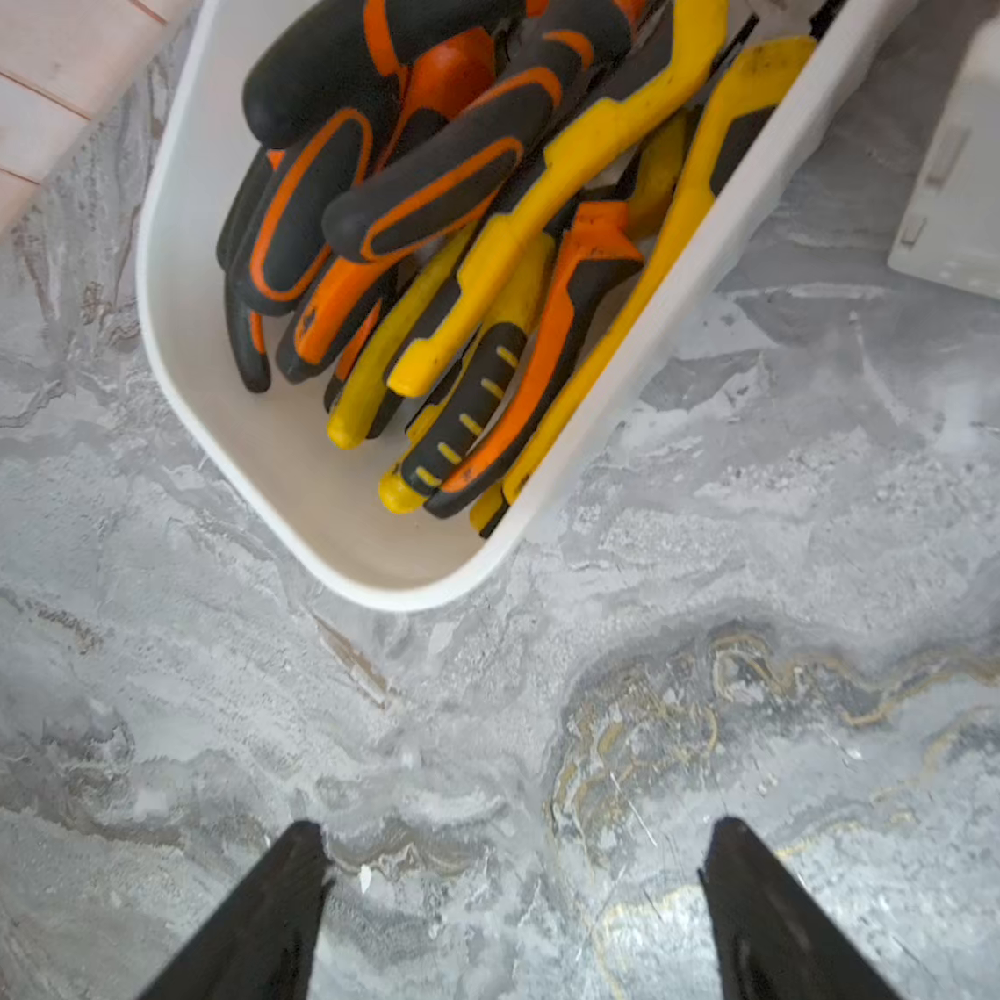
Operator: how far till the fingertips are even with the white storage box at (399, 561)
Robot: Estimated 8.9 cm.
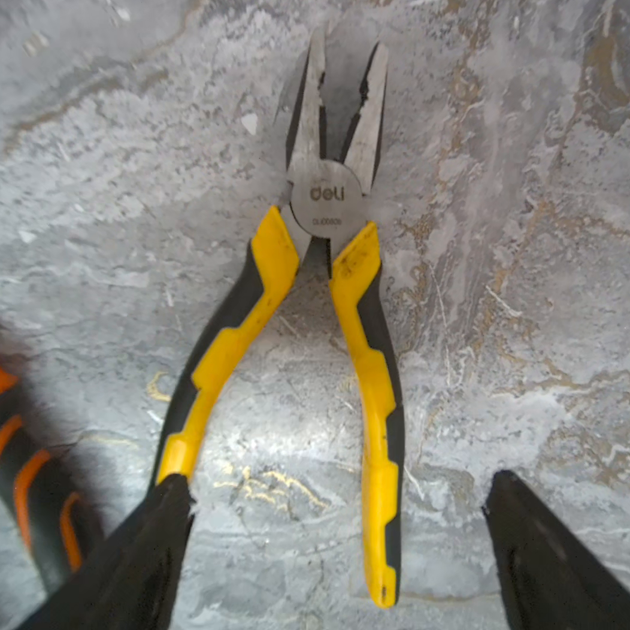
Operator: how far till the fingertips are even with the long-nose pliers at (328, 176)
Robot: Estimated 5.9 cm.
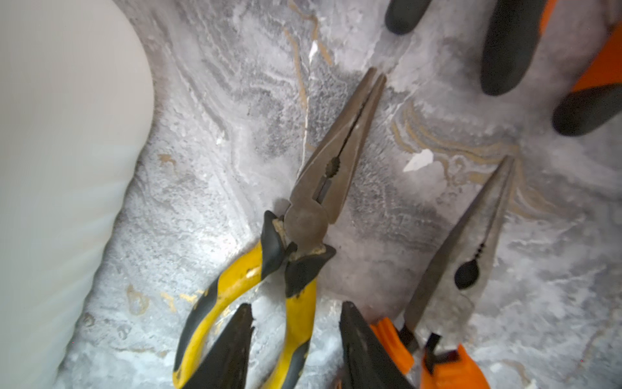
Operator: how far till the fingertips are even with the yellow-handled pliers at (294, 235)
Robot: Estimated 0.8 cm.
